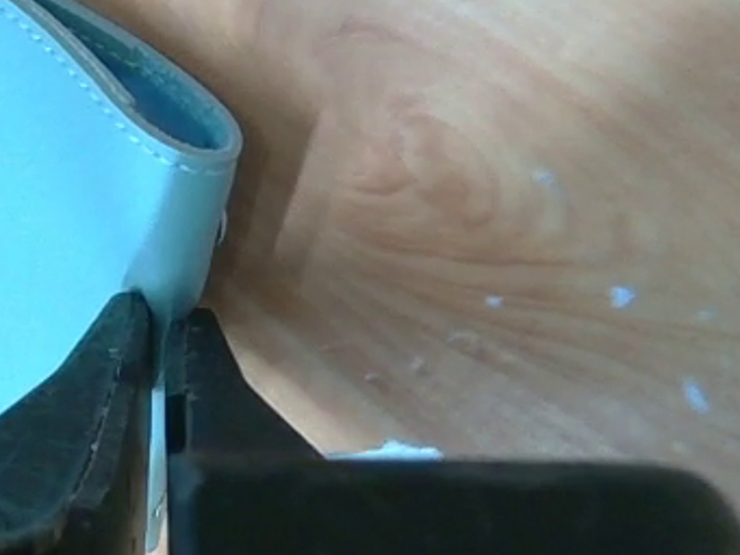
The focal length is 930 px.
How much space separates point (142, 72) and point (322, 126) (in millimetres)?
27

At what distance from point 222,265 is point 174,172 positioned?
0.029 meters

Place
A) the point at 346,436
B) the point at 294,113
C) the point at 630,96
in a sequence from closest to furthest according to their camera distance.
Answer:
the point at 630,96
the point at 294,113
the point at 346,436

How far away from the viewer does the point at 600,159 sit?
107mm

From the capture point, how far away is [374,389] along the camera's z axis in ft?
0.467

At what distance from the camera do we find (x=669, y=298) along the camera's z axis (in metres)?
0.112

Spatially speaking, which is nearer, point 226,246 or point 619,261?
point 619,261

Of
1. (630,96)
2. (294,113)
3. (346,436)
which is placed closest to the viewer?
(630,96)

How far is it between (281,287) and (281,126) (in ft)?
0.089

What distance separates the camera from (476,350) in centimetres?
12.9

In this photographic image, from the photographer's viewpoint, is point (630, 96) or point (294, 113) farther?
point (294, 113)

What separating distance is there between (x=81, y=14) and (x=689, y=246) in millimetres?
85

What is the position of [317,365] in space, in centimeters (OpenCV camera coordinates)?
(-0.9, 1.3, 14.6)

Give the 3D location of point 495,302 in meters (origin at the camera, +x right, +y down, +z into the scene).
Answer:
(0.015, 0.003, 0.124)

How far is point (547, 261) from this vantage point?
11.7 cm

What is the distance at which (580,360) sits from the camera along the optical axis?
0.400 ft

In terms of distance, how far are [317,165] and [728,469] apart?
0.061m

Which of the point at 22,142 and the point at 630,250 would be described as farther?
the point at 22,142

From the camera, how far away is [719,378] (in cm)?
11.4

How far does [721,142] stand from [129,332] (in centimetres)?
7.2

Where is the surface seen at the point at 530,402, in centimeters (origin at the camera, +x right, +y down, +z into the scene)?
(2.0, 1.6, 12.9)

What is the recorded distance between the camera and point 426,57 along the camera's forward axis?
0.362 feet

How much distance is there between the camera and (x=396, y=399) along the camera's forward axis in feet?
0.463
